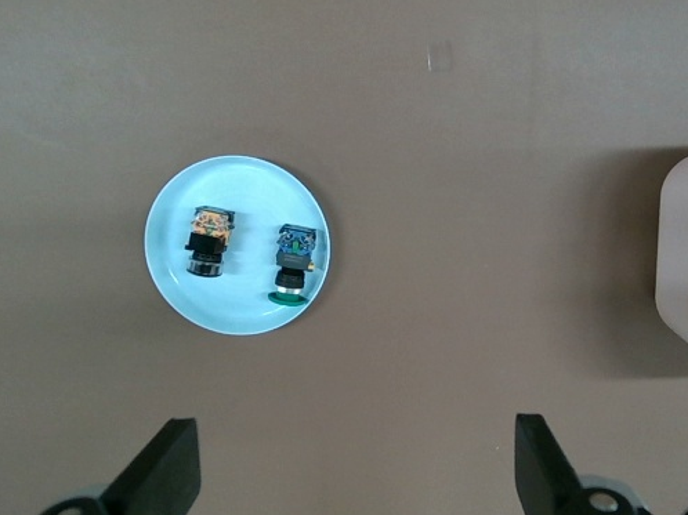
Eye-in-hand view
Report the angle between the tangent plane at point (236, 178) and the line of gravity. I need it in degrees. 86
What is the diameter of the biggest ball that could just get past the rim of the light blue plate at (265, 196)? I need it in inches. 6.9
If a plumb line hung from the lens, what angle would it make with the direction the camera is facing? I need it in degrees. 14
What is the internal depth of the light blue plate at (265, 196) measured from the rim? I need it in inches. 0.6
